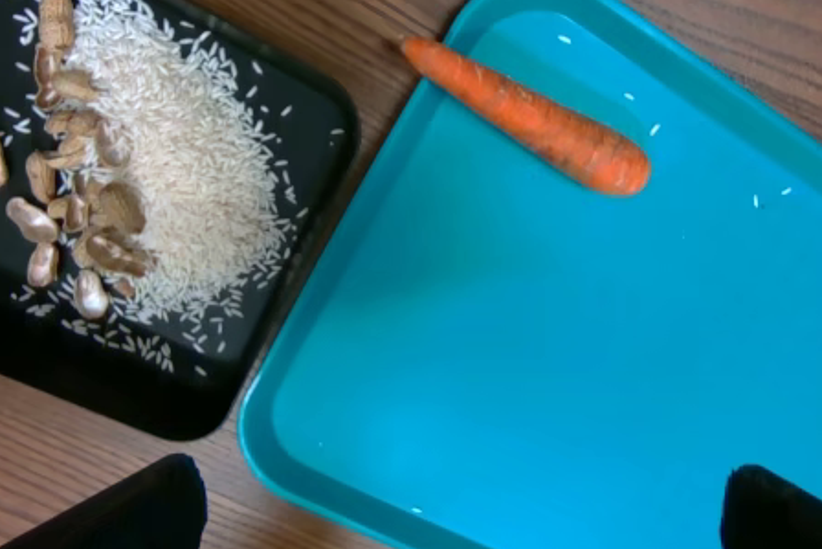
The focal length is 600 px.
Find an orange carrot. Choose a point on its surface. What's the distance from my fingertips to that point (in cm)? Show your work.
Where the fingertips would meet: pixel (459, 488), depth ≈ 9.5 cm
Orange carrot: pixel (580, 145), depth ≈ 27.0 cm
Forward = object depth - fingertip depth = 27.0 - 9.5 = 17.5 cm
Right of the fingertips ≈ 5.3 cm
Down from the fingertips ≈ -9.3 cm
Straight-line distance = √(forward² + right² + down²) = √(17.5² + 5.3² + (-9.3)²) = 20.5 cm
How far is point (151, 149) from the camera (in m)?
0.277
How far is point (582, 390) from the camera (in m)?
0.335
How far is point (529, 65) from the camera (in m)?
0.284
